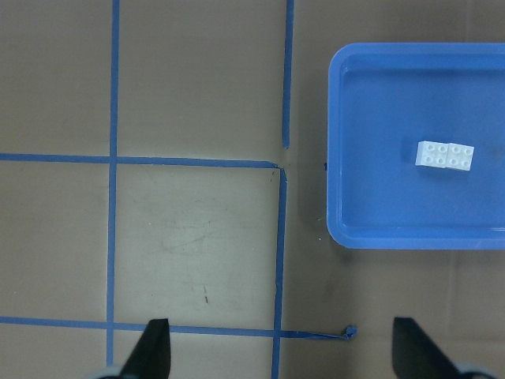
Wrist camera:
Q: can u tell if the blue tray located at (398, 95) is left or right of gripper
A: Pretty sure it's right.
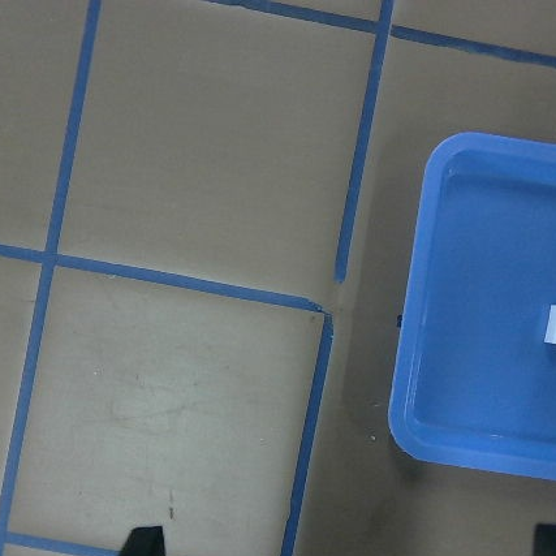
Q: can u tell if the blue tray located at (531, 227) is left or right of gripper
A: Pretty sure it's right.
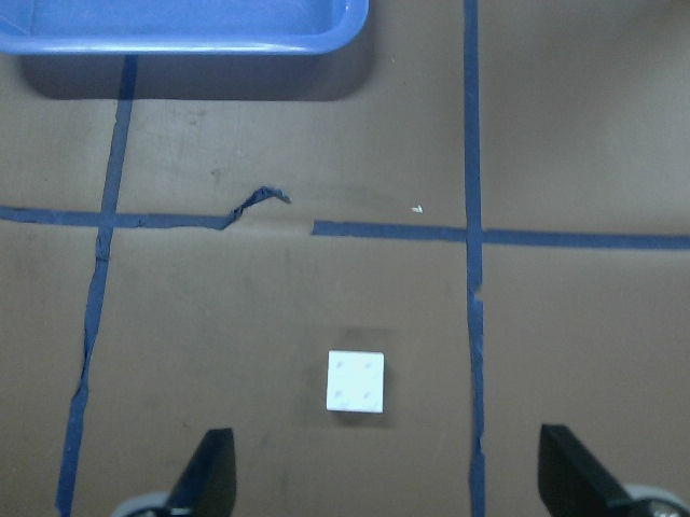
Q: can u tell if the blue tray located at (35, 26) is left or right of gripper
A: Pretty sure it's left.
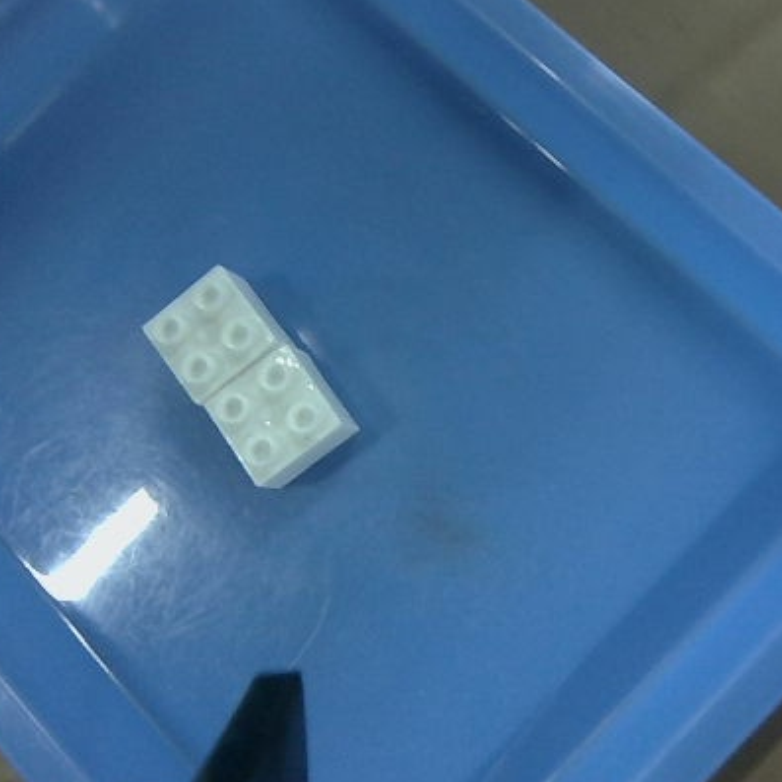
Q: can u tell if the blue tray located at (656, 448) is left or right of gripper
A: Pretty sure it's right.
